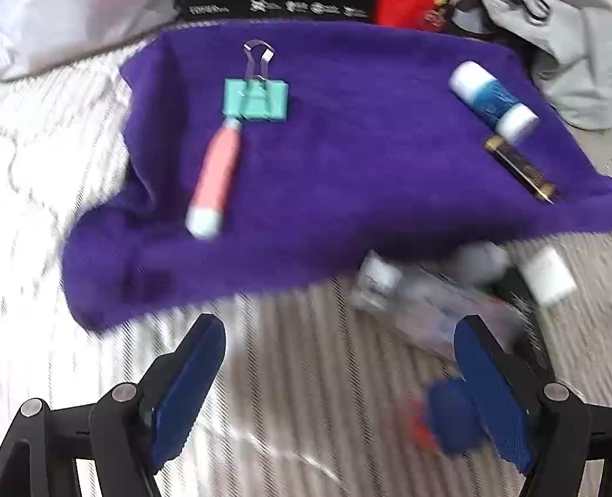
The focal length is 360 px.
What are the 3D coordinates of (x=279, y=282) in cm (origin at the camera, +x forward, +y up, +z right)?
(17.3, -1.6, -1.3)

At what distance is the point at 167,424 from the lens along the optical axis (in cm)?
7.2

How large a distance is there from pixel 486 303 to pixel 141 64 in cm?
27.0

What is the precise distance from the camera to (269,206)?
0.657 ft

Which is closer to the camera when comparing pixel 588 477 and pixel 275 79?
pixel 588 477

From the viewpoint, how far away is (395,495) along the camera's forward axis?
13.3 centimetres

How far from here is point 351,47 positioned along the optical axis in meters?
0.272

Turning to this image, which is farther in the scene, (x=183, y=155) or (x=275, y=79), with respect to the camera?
(x=275, y=79)

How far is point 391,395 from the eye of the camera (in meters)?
0.159

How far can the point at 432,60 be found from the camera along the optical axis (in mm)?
287

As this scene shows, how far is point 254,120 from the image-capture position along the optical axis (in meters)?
0.232

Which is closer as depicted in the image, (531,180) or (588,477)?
(588,477)

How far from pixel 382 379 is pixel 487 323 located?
57 mm

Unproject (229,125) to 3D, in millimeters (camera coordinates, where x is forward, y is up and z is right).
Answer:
(217, 78, -51)

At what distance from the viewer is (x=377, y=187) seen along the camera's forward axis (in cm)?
21.6

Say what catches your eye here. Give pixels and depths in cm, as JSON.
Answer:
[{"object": "teal binder clip", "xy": [255, 98], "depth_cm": 22.6}, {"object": "black-and-gold stick", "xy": [519, 167], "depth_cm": 23.0}, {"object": "blue-and-white tube", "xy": [490, 100], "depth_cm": 24.4}, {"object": "purple towel", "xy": [357, 147], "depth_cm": 23.1}]

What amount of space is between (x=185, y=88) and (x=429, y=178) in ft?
0.620

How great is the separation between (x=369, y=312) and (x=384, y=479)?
0.085 metres
